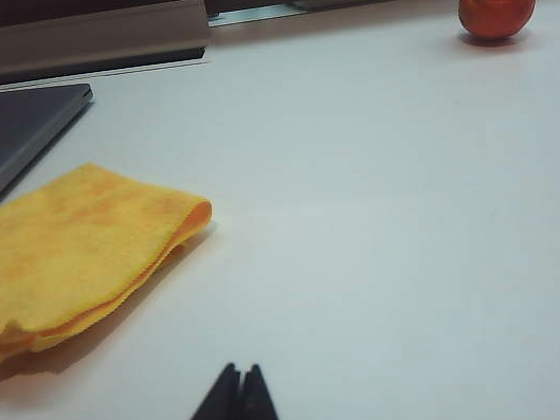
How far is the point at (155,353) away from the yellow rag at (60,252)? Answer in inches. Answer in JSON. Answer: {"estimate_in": 4.1}
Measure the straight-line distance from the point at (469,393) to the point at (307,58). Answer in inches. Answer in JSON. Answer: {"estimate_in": 17.7}
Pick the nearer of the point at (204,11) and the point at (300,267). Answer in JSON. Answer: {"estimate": "point at (300,267)"}
